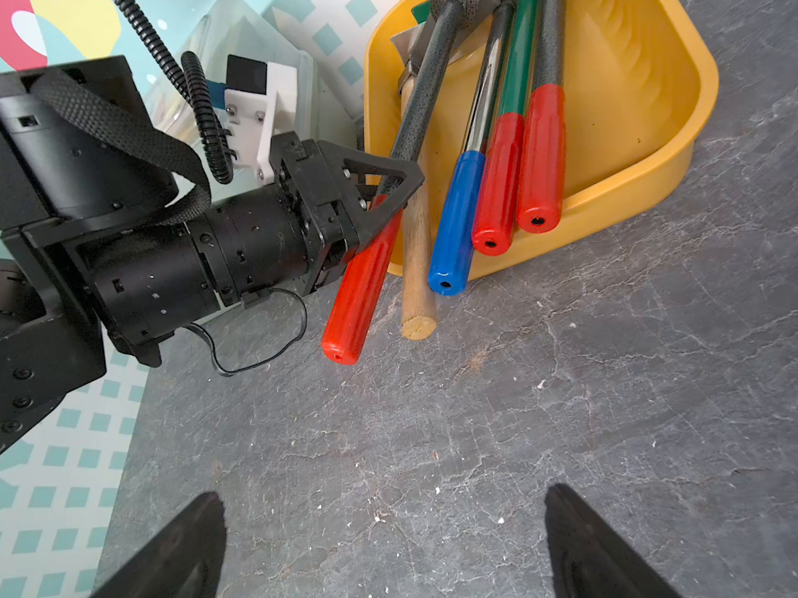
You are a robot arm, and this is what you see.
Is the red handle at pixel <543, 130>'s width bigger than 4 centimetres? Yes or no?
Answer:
No.
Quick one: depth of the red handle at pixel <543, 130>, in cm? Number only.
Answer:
24.6
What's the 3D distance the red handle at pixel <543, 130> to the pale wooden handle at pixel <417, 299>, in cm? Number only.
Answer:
13.3
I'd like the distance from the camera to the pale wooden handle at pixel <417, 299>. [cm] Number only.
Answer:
24.4
